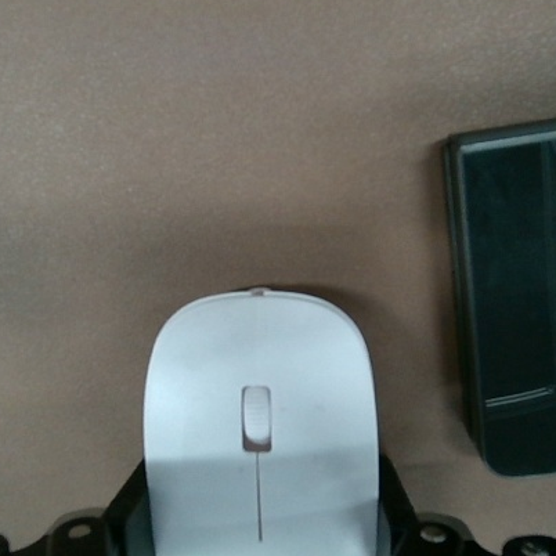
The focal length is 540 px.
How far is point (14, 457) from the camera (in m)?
0.153
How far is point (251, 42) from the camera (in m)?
0.122
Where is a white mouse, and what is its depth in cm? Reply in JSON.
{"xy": [262, 415], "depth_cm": 12.9}
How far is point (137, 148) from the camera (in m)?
0.129
